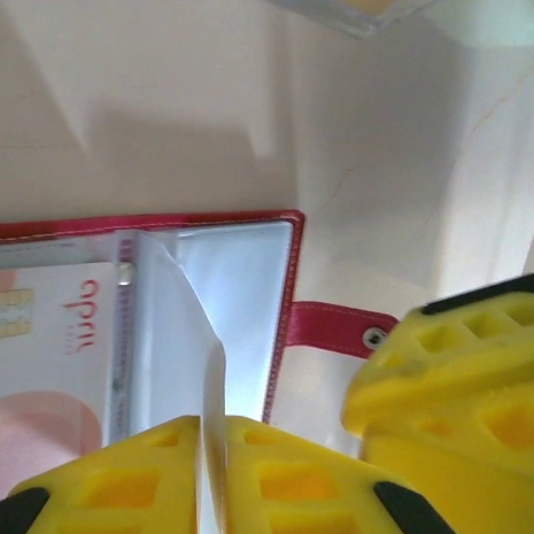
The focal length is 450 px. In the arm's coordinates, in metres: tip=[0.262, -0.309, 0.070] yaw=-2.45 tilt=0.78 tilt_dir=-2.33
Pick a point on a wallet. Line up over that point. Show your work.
Wallet: at (5, 350)
Where the gripper would land: (94, 356)
Offset right in the picture ≈ -0.022 m
Offset up in the picture ≈ 0.011 m
Picture right, in the arm's axes = (cos(yaw), sin(yaw)) = (cos(-2.45), sin(-2.45)) = (-0.770, -0.638)
Picture up, in the arm's axes = (-sin(yaw), cos(yaw)) = (0.638, -0.770)
Move = offset right · picture right + offset up · picture up = -0.022 · (-0.770, -0.638) + 0.011 · (0.638, -0.770) = (0.024, 0.006) m
Goal = tip + move = (0.262, -0.309) + (0.024, 0.006) = (0.286, -0.303) m
Length of the move = √(0.024² + 0.006²) = 0.025 m
Lined up before the move (within 0.02 m)? 0.025 ≥ 0.02, so no
